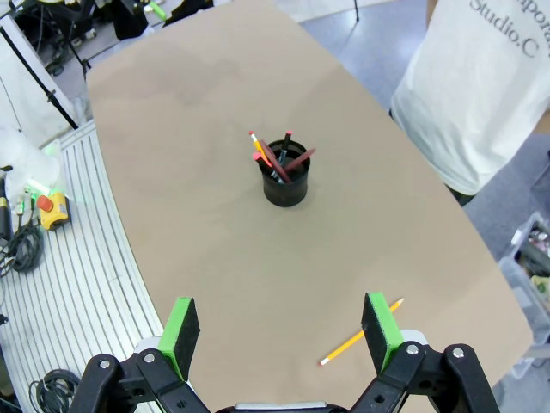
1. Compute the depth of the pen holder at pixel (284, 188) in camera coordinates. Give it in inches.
19.9
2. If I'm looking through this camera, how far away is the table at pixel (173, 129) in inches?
25.5
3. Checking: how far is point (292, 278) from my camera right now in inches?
20.7
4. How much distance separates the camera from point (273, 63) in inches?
27.7
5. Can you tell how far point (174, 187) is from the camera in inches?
23.5
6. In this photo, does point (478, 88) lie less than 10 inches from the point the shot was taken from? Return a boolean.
False
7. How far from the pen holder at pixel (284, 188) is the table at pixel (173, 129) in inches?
12.4
